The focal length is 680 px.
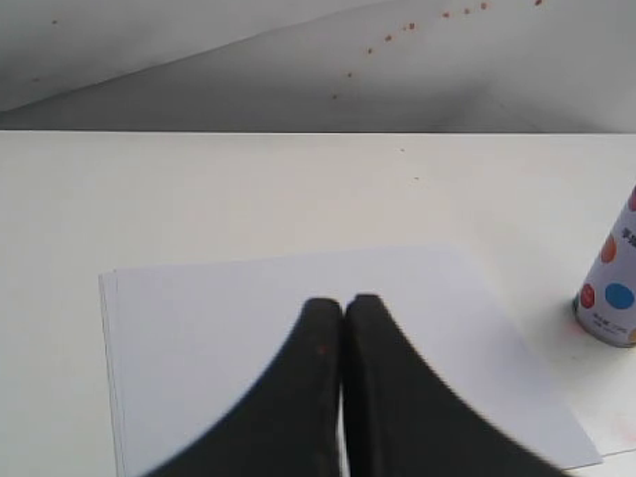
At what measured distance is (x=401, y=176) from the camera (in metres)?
0.682

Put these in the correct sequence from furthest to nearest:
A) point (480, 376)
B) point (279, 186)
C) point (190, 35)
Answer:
point (190, 35) → point (279, 186) → point (480, 376)

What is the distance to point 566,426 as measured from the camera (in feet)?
1.565

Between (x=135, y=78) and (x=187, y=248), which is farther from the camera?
(x=135, y=78)

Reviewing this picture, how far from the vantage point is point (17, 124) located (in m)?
0.707

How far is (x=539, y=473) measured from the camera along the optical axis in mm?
66

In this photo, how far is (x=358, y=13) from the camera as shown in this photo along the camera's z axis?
2.392ft

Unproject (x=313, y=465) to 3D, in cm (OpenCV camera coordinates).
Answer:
(0.0, 2.2, 6.7)

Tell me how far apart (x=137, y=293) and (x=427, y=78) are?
476 millimetres

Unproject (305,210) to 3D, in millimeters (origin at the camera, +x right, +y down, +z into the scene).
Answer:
(-11, -25, 610)

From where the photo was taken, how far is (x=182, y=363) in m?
0.461

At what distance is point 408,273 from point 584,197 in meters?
0.265

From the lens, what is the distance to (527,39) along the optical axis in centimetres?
81.9

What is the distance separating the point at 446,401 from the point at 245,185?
0.547 m

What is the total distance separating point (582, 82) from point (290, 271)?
0.559m

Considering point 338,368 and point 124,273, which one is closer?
point 338,368

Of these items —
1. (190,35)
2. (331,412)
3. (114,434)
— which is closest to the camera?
(331,412)

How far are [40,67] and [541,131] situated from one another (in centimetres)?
63.4

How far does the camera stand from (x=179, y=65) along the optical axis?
713mm

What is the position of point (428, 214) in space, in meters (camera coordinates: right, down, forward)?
(0.105, -0.023, 0.641)

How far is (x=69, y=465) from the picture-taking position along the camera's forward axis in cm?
39.6

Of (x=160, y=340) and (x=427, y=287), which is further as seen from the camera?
(x=427, y=287)
